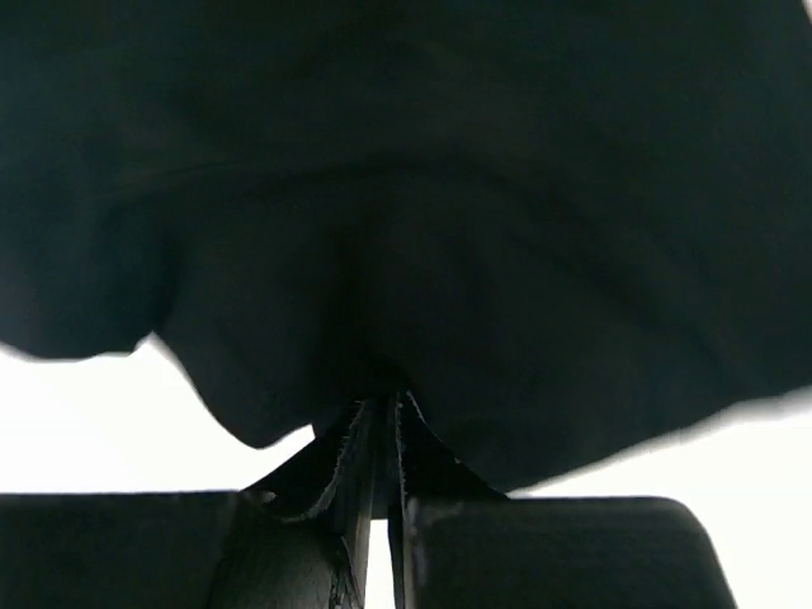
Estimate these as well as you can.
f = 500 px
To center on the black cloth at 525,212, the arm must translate right.
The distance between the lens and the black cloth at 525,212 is 12 cm.
